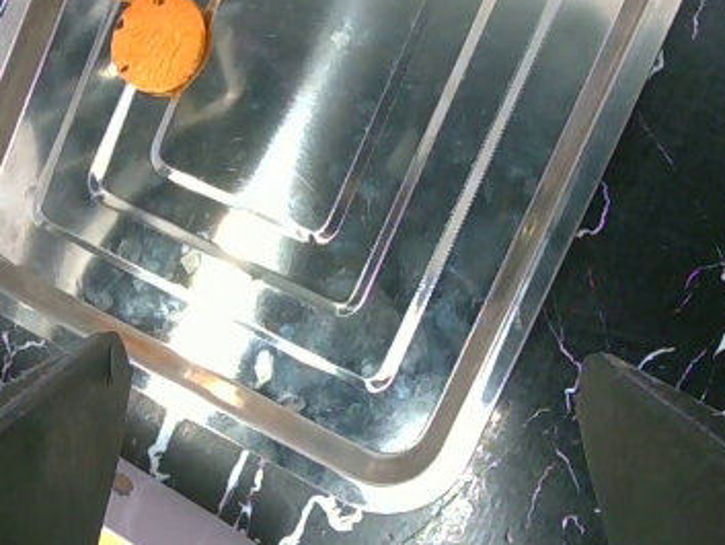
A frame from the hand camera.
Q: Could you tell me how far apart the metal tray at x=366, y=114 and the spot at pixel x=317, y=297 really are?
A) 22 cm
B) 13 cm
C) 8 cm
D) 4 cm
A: C) 8 cm
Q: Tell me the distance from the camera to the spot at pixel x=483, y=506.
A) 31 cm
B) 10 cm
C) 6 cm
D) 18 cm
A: A) 31 cm
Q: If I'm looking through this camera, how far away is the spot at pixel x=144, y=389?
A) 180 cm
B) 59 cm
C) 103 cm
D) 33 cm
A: D) 33 cm
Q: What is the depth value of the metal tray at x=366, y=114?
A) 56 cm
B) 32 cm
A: B) 32 cm
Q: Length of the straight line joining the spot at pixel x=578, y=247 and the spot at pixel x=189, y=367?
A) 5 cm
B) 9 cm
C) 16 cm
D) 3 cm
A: C) 16 cm
